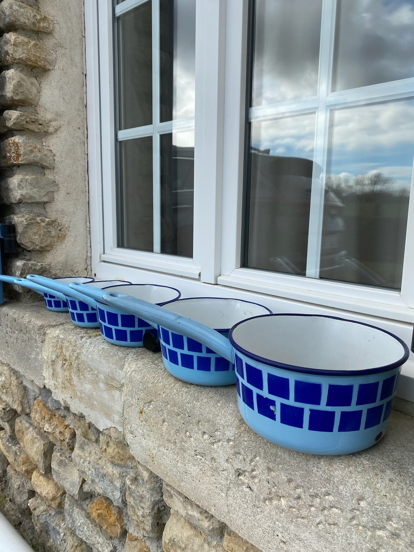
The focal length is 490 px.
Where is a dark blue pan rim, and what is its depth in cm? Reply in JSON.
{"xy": [316, 370], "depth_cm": 48.5}
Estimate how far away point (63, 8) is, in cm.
100.5
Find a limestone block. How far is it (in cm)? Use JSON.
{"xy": [100, 471], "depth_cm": 82.6}
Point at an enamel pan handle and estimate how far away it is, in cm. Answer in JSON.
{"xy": [172, 322], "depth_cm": 60.4}
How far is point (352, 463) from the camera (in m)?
0.527
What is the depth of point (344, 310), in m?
0.687
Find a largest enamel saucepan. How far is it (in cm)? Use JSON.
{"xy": [302, 376], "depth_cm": 49.2}
